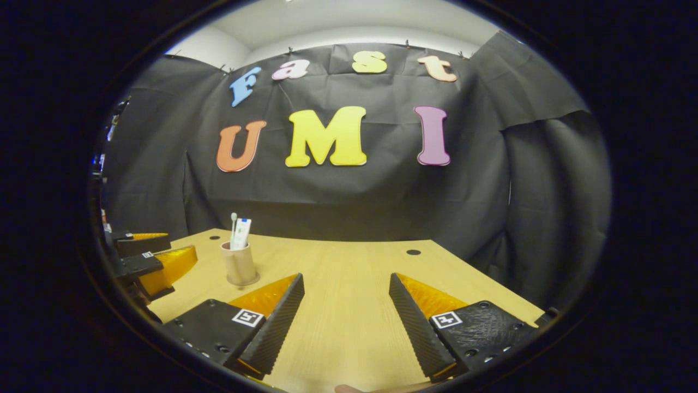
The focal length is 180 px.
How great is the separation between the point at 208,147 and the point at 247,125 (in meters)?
0.315

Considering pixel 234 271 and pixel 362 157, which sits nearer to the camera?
pixel 234 271

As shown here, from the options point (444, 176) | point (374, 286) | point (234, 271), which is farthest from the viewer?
point (444, 176)

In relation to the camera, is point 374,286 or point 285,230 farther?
point 285,230

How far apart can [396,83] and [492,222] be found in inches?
35.16

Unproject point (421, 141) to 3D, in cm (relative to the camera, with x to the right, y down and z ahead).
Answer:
(29.6, -28.3, 65.0)

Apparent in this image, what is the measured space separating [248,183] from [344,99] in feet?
2.079

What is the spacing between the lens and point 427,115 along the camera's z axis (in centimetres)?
63.6

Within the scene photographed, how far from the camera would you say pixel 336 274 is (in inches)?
18.62

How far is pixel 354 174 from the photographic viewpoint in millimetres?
699

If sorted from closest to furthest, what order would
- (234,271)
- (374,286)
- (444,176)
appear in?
(234,271)
(374,286)
(444,176)

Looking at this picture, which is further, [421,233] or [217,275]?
[421,233]

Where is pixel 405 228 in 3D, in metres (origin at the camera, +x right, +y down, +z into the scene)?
(0.236, 0.132, 0.707)

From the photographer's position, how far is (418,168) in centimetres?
66.5

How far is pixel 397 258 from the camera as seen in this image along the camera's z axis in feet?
1.820

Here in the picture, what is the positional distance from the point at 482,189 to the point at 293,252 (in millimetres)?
862

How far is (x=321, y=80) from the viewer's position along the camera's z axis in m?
0.696

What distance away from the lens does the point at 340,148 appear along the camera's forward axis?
70.1cm

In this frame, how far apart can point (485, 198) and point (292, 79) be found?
3.922 ft

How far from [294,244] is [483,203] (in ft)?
2.852

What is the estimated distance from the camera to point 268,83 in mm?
704

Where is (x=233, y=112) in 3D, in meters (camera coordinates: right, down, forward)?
(-0.681, -0.581, 0.719)

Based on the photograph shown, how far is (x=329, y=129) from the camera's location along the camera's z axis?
0.702 m
